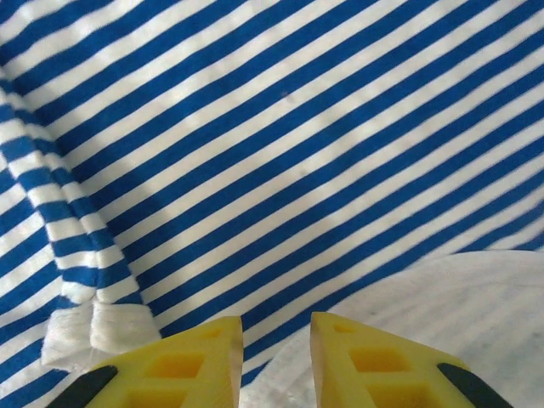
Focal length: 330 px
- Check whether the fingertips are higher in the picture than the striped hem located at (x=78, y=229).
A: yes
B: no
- B: no
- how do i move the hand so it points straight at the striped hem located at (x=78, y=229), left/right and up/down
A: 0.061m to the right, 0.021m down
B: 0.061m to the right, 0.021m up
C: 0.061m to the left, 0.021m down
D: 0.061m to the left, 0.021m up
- D: 0.061m to the left, 0.021m up
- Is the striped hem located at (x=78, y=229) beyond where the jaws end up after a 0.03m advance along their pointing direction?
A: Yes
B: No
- B: No
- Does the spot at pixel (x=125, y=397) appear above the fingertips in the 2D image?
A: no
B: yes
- A: no
